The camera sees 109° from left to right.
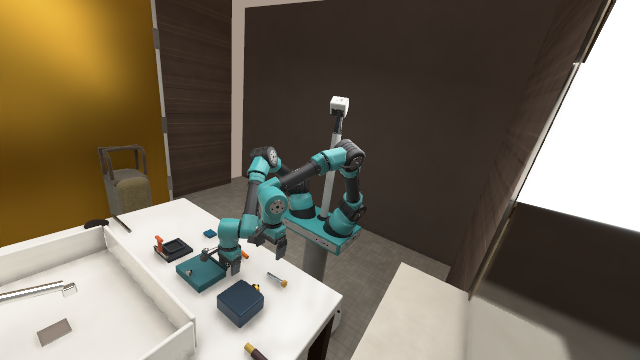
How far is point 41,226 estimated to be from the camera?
2018 mm

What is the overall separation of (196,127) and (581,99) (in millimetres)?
3538

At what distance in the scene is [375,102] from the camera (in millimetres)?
2662

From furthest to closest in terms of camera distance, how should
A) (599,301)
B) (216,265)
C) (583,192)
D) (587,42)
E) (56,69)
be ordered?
(56,69) → (216,265) → (587,42) → (583,192) → (599,301)

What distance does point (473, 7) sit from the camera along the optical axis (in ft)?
6.622

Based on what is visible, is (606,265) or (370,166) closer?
(606,265)

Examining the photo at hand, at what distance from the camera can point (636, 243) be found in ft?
0.918

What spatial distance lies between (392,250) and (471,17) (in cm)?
242.3

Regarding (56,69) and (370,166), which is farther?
(370,166)

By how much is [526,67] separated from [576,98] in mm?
1802

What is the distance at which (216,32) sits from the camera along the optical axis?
301.8 cm

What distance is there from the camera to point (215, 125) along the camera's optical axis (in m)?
3.395

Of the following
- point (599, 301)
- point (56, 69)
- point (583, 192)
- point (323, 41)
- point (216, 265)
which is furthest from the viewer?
point (323, 41)

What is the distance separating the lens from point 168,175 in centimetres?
280.1

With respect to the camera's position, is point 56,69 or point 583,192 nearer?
point 583,192

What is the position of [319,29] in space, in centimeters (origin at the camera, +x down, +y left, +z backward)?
(-185.2, 0.6, -284.4)

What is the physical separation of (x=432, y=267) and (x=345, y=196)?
1878 millimetres

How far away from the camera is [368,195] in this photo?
9.734 ft

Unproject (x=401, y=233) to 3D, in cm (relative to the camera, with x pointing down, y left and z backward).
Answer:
(65.6, -99.9, -283.3)

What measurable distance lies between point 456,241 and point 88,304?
9.374ft

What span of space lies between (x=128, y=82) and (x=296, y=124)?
188.4 centimetres

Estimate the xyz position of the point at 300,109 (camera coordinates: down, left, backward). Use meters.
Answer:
(-0.994, 0.275, -3.258)

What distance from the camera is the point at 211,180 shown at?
3615 millimetres
